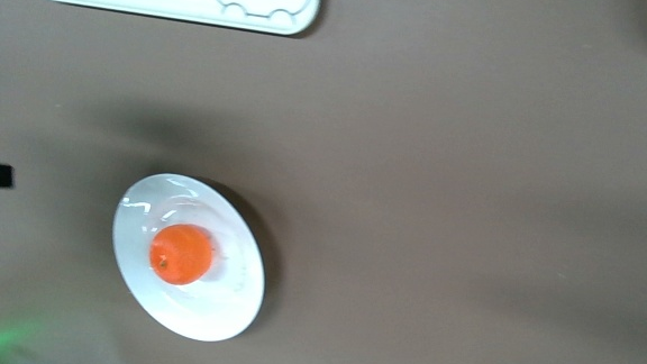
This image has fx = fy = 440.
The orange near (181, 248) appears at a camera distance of 51 cm.
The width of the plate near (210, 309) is 22 cm.
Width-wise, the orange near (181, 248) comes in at 7 cm.
